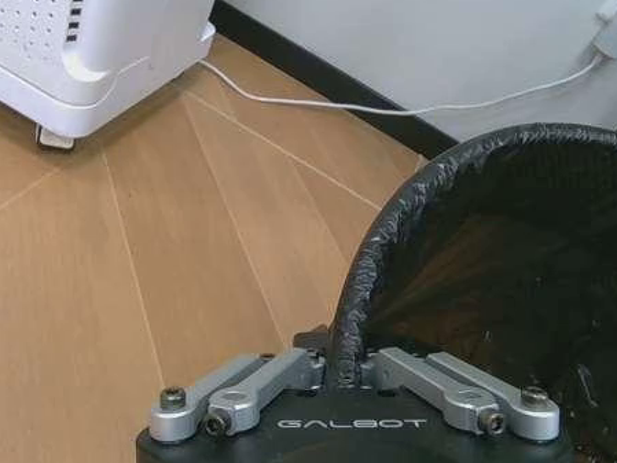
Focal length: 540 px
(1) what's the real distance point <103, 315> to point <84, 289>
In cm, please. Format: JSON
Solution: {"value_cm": 3.6}
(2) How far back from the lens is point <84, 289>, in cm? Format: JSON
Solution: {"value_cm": 53.6}
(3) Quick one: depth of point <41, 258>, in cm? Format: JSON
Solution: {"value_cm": 53.8}
